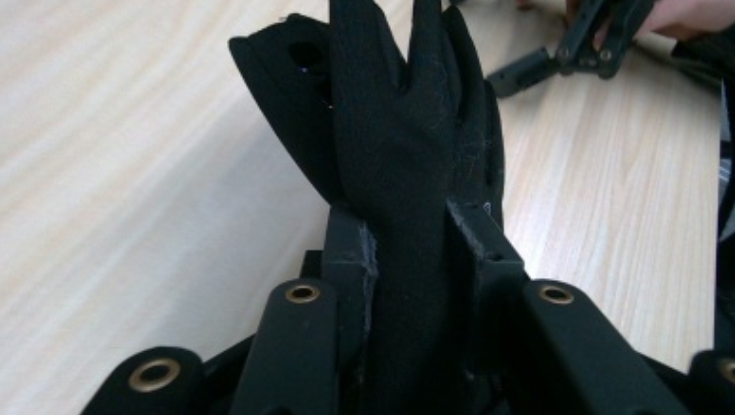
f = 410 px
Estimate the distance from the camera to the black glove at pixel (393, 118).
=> 101 mm
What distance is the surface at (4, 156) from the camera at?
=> 195 mm
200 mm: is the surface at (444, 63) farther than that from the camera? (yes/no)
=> no
